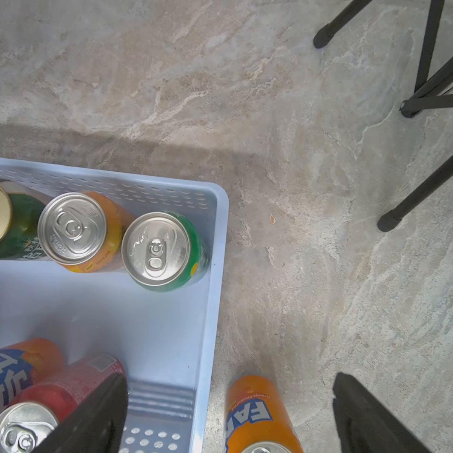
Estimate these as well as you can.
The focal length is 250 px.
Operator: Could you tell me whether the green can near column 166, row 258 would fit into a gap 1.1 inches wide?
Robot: No
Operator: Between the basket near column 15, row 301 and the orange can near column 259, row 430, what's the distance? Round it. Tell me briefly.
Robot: Just about 12 inches.
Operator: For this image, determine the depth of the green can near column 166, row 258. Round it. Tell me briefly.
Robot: Its depth is about 8 inches.
